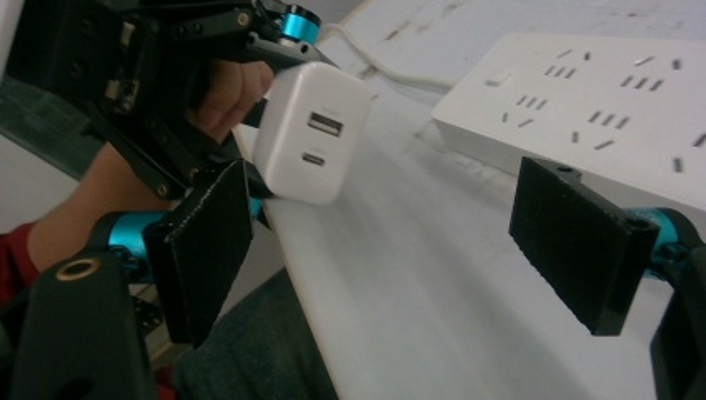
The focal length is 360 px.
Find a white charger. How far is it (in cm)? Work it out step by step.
Position in the image: (315, 115)
Opposite edges: (289, 197), (331, 66)
Size in pixels = √((331 - 289)² + (197 - 66)²) = 138 px
Actual size ≈ 5.8 cm
Distance = focal length × actual size / size in pixels = 360 × 5.8 / 138 = 15.1 cm
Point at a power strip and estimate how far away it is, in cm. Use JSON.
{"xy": [586, 102], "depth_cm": 18.4}
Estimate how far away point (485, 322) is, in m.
0.176
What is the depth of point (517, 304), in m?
0.173
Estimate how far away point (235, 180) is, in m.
0.101
